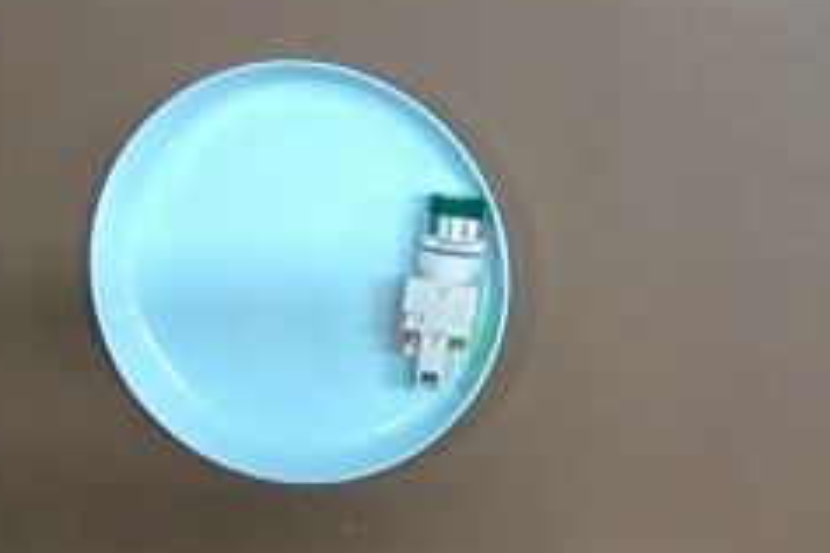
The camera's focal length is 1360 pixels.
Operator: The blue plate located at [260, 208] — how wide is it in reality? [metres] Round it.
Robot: around 0.19 metres
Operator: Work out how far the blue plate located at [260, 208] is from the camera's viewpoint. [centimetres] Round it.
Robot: around 60 centimetres
